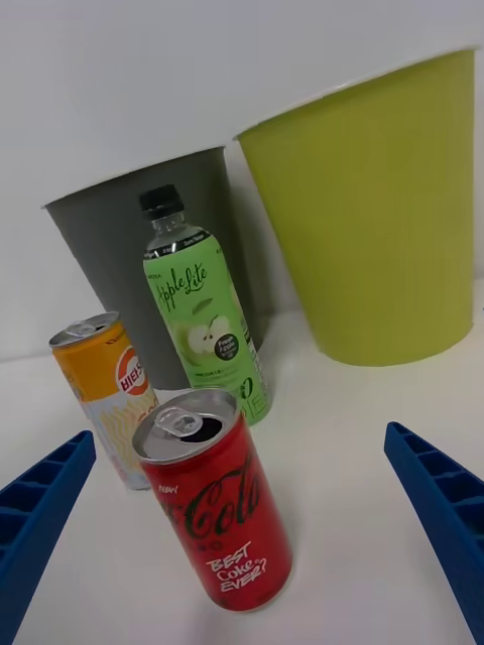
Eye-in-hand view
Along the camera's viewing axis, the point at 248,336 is 331 mm out.
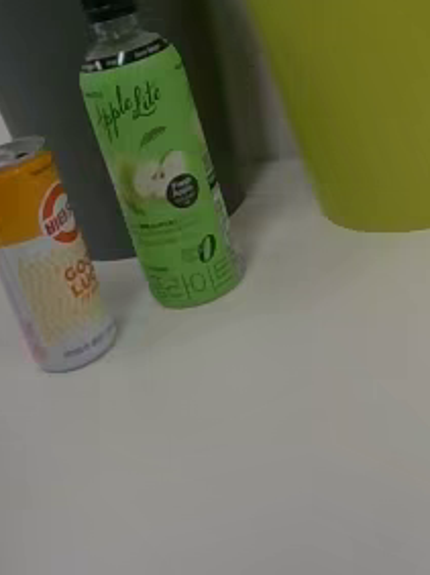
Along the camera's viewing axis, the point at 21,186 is 442 mm out.
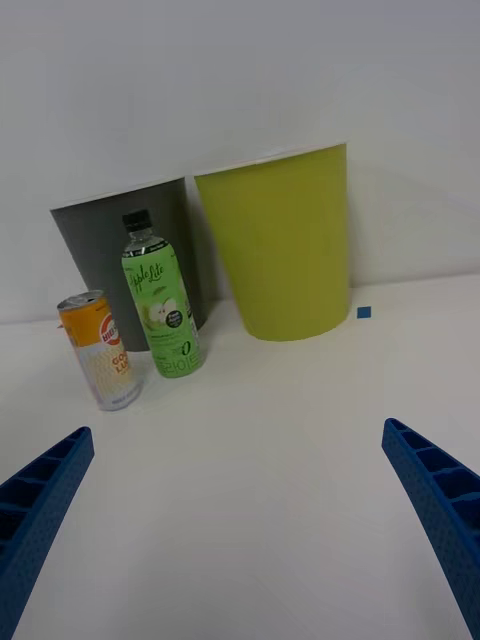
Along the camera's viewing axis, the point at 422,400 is 363 mm out.
